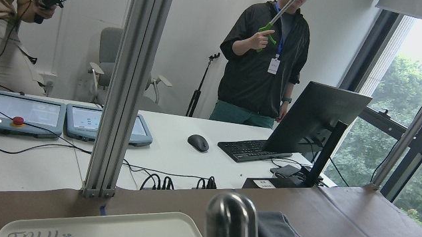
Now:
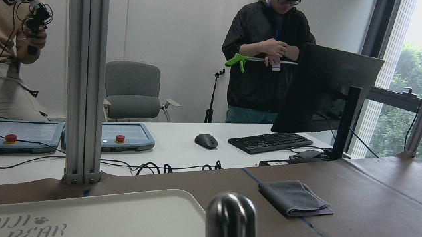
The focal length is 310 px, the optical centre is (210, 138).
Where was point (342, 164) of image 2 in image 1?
[317, 193]
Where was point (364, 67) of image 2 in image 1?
[353, 104]
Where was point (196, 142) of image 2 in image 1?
[188, 141]
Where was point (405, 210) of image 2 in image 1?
out of view
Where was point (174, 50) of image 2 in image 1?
[174, 27]
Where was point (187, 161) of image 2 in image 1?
[181, 165]
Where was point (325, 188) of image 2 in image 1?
[301, 219]
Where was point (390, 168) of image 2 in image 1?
[355, 200]
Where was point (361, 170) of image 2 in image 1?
[332, 200]
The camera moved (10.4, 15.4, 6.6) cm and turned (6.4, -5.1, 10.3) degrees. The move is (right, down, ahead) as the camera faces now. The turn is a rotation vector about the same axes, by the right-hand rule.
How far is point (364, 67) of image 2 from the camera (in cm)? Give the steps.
In image 1: (353, 104)
Lens distortion: small
With the camera's turn undone = (353, 104) rotated by (-6.4, 5.1, -10.3) degrees = (380, 109)
Disparity in y = 109 - 67 = 42 px
Pixels from centre = 109 - 138 = -29 px
Depth = (focal length * move down - pixels from centre * move ahead) / disparity = (310 * 15.4 - (-29) * 6.6) / 42 = (4774 - (-191.4)) / 42 = 4965.4 / 42 = 118.2 cm
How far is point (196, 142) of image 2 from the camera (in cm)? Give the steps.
In image 1: (188, 141)
Lens distortion: small
With the camera's turn undone = (188, 141) rotated by (-6.4, 5.1, -10.3) degrees = (219, 177)
Disparity in y = 177 - 142 = 35 px
Pixels from centre = 177 - 138 = 39 px
Depth = (focal length * move down - pixels from centre * move ahead) / disparity = (310 * 15.4 - 39 * 6.6) / 35 = (4774 - 257.4) / 35 = 4516.6 / 35 = 129.0 cm
